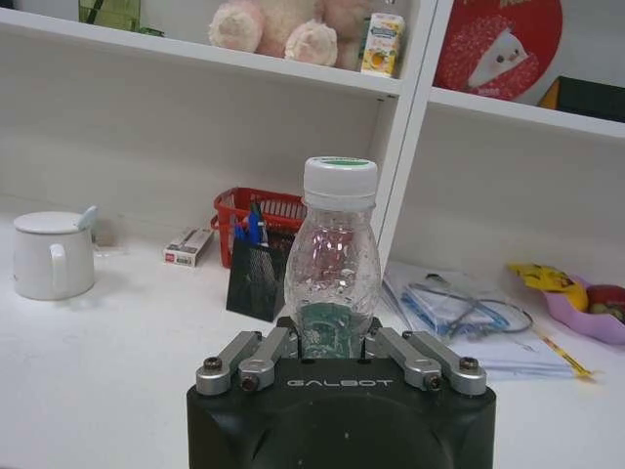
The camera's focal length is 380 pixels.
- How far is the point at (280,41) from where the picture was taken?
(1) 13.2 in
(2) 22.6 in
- 2
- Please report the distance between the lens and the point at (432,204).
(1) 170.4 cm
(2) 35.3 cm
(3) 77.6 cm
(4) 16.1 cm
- 3
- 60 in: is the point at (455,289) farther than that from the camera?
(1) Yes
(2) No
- 2
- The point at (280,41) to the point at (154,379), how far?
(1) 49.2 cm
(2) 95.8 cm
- 1
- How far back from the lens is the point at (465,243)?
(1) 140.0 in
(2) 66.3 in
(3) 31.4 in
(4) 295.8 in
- 3
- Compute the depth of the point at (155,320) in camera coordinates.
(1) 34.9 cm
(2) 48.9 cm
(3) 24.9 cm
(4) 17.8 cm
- 2
